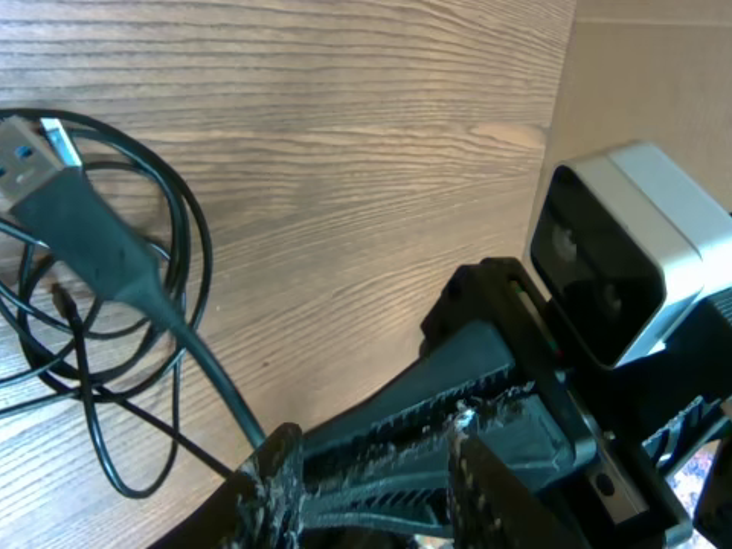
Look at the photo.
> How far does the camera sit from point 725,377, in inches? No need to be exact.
I'd estimate 4 inches.
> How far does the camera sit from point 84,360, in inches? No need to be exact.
I'd estimate 13 inches.
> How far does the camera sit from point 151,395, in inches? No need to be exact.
I'd estimate 15 inches.
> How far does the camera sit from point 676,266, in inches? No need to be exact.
I'd estimate 4 inches.
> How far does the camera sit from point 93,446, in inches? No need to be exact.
I'd estimate 14 inches.
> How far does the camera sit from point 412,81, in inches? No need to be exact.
I'd estimate 20 inches.
